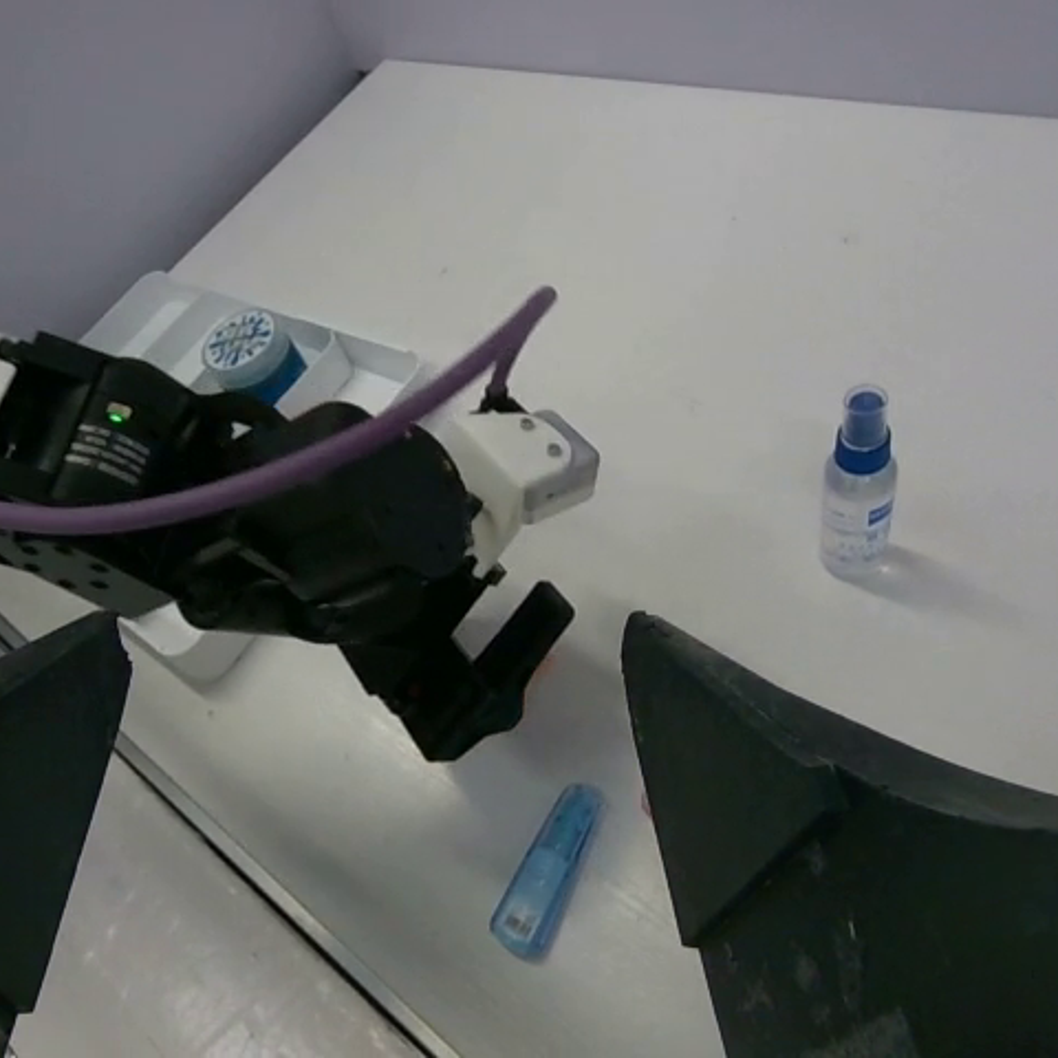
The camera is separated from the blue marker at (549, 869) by 415 mm.
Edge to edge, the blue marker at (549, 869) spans 27 mm.
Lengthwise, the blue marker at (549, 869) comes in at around 87 mm.
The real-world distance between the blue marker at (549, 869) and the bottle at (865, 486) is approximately 232 mm.
